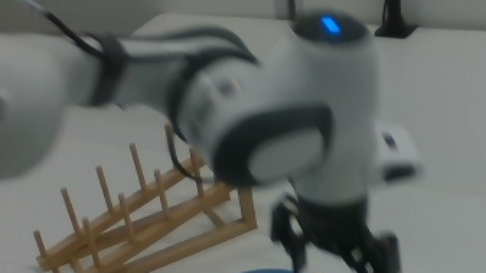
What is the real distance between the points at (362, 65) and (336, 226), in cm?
18.5
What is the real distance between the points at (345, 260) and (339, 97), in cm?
22.5
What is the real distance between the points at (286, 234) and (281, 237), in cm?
0.8
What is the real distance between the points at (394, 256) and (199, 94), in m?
0.28
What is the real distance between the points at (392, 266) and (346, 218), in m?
0.08
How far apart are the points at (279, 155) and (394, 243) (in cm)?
21.2
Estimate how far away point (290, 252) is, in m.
0.97
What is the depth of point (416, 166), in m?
0.84
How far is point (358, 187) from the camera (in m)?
0.83
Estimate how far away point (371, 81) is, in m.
0.76
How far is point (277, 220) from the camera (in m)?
0.95
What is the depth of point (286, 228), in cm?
98.0
